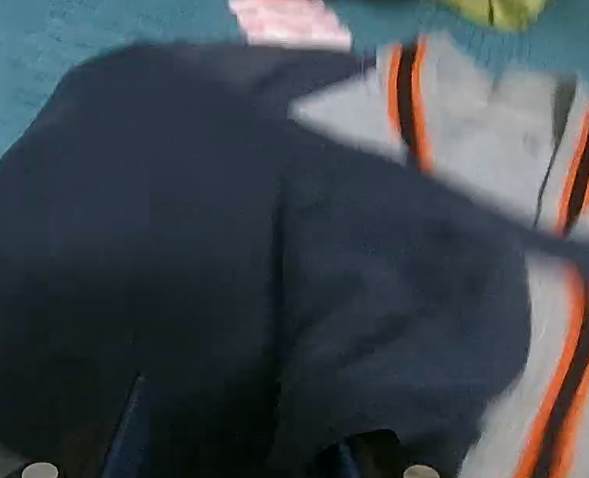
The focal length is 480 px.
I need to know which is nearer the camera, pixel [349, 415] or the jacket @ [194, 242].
pixel [349, 415]
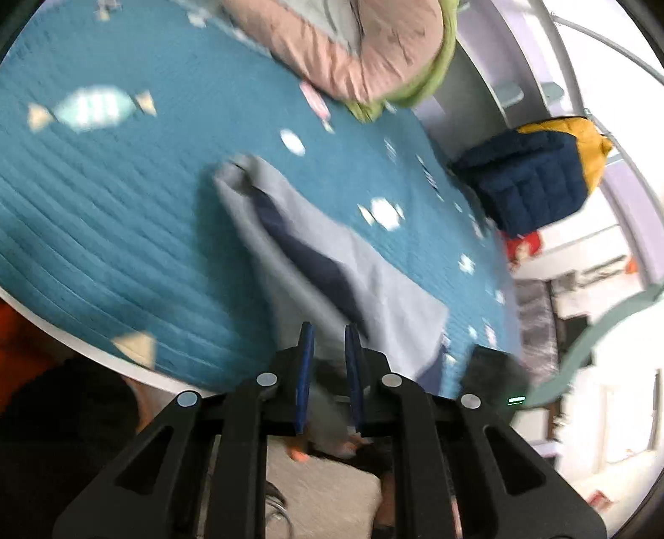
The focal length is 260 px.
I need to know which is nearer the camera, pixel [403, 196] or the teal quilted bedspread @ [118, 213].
teal quilted bedspread @ [118, 213]
